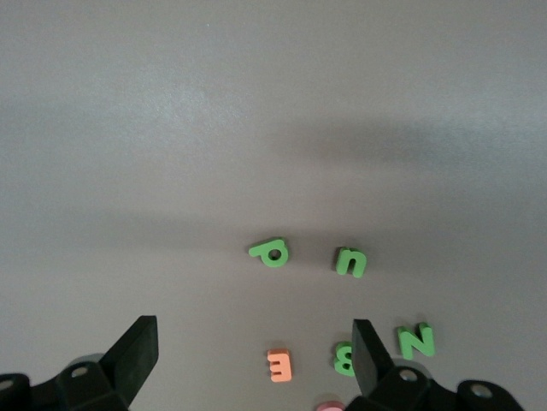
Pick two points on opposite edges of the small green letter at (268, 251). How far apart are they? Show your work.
Real span ≈ 2.3 cm
Endpoints: (265, 242), (273, 267)
Apparent span = √((273 - 265)² + (267 - 242)²) = 26 px
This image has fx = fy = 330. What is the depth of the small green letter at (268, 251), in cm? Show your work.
Distance from the camera = focal length × real span / apparent span = 330 × 2.3 / 26 = 29.2 cm
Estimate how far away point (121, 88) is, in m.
0.270
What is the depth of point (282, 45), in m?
0.259
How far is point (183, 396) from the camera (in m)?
0.342
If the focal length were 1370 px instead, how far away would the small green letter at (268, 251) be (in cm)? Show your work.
Distance from the camera = focal length × real span / apparent span = 1370 × 2.3 / 26 = 121.2 cm
